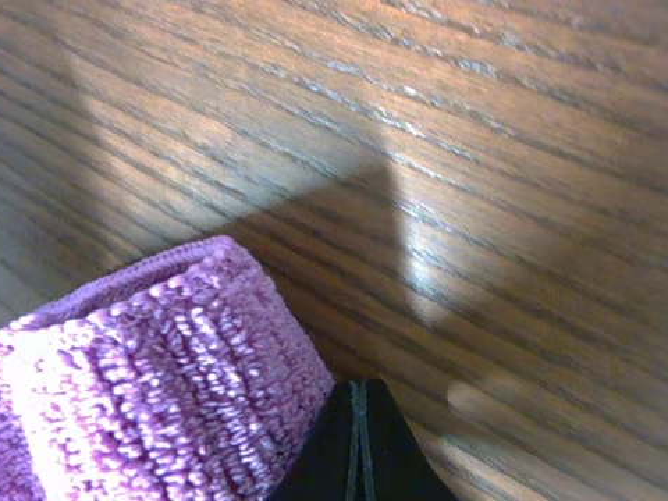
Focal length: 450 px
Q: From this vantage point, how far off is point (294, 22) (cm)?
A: Somewhere near 8.2 cm.
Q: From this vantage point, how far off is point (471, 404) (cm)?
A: Somewhere near 8.8 cm.
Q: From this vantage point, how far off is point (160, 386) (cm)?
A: Somewhere near 7.3 cm.
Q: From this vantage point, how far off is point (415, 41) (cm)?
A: Somewhere near 7.6 cm.
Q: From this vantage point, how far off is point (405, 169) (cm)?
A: Somewhere near 8.2 cm.
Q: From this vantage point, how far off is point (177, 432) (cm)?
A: Somewhere near 7.4 cm.
